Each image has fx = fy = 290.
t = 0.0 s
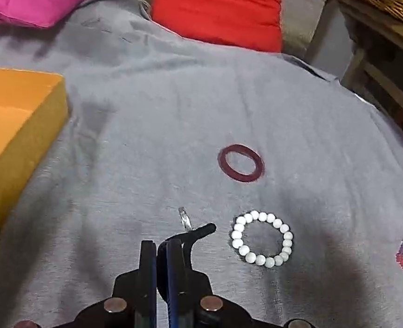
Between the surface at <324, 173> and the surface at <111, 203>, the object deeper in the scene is the surface at <324, 173>.
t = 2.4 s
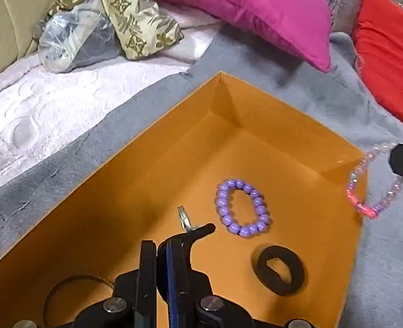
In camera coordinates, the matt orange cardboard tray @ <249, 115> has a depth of 13 inches.
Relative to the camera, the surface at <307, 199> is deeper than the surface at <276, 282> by 3 inches.
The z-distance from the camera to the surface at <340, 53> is 22 inches.
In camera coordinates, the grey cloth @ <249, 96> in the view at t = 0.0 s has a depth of 19 inches.
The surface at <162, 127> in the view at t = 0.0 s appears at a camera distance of 14 inches.
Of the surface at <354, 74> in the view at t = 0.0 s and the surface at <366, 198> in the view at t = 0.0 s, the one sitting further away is the surface at <354, 74> in the view at t = 0.0 s.
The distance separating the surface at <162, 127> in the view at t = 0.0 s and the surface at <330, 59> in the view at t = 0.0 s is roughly 39 inches.
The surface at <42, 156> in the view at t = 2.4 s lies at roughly 11 inches from the camera.
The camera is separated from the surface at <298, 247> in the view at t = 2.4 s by 10 inches.
